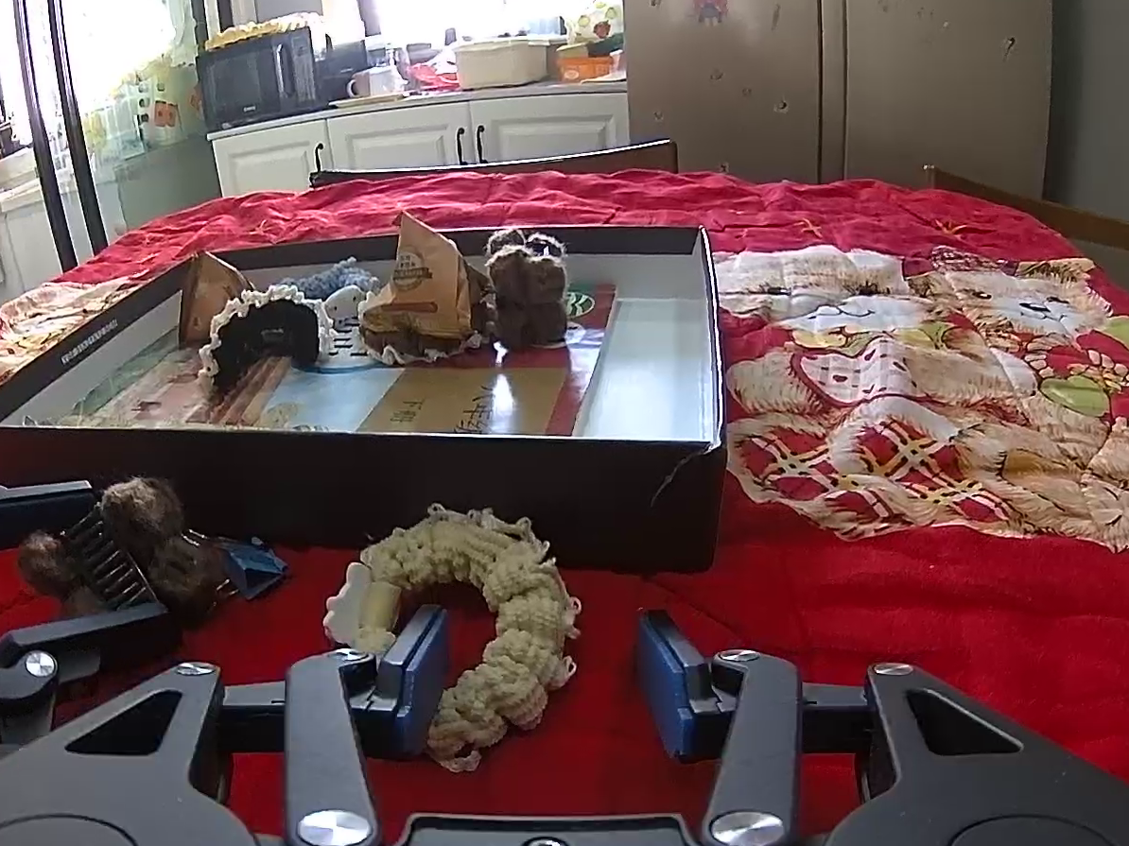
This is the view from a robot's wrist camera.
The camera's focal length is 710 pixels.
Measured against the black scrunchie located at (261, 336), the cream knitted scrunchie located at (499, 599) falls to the right in the image.
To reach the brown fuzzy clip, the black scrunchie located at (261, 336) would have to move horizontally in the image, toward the right.
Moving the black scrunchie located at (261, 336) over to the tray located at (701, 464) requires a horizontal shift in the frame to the right.
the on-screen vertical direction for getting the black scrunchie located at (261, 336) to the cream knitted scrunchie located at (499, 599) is down
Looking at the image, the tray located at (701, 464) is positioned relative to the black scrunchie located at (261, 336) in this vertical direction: down.
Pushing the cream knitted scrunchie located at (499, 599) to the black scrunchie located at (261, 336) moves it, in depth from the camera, farther
